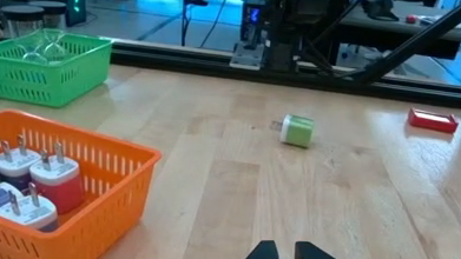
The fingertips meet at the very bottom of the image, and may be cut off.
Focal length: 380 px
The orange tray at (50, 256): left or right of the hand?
left
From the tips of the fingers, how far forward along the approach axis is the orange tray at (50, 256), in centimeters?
8.6cm
